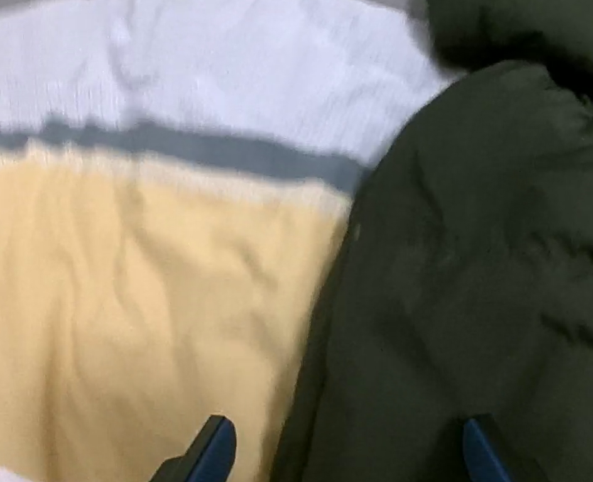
Q: For this image, determine the depth of point 517,341.
1: 4 inches 2: 7 inches
A: 1
Q: Point 592,377 closer than 8 inches to the lens?
1: No 2: Yes
A: 2
Q: What is the distance between point 60,479 and point 42,153, measured point to point?
1: 21 inches 2: 13 inches 3: 8 inches
A: 3
Q: ok so point 363,265 and point 278,92, which one is further away from the camera in this shot
1: point 278,92 2: point 363,265
A: 1
